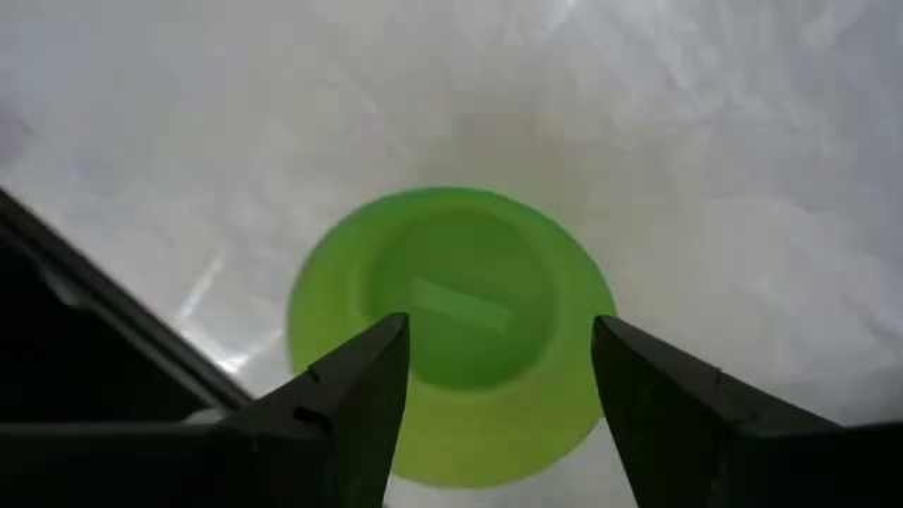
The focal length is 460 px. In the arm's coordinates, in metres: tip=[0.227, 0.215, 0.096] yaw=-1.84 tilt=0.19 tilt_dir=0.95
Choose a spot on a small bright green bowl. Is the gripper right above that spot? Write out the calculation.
Small bright green bowl: pixel (449, 318)
Going straight down, the gripper lands at: (516, 234)
Error right in the picture ≈ -0.030 m
Error up in the picture ≈ -0.041 m
Picture right, in the arm's axes = (cos(yaw), sin(yaw)) = (cos(-1.84), sin(-1.84)) = (-0.266, -0.964)
Picture up, in the arm's axes = (-sin(yaw), cos(yaw)) = (0.964, -0.266)
Move = error right * picture right + error up * picture up = -0.030 * (-0.266, -0.964) + (-0.041) * (0.964, -0.266) = (-0.032, 0.040) m
Goal = tip + move = (0.227, 0.215) + (-0.032, 0.040) = (0.195, 0.255) m
Length of the move = sqrt((-0.032)^2 + 0.040^2) = 0.051 m
Lined up (within 0.02 m)? 0.051 >= 0.02, so no
